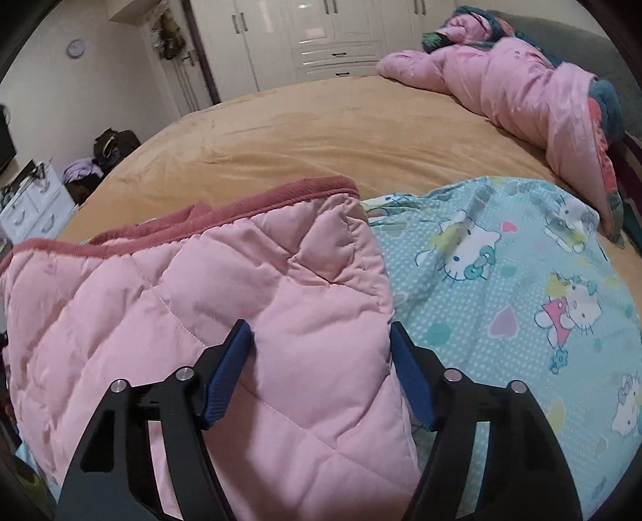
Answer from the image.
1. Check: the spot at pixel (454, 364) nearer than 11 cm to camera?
No
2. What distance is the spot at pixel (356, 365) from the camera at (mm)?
107 mm
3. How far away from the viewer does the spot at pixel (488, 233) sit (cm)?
22.9 cm
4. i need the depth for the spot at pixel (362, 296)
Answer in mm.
130 mm
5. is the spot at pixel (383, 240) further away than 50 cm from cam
No
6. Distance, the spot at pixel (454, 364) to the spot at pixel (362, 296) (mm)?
102 mm
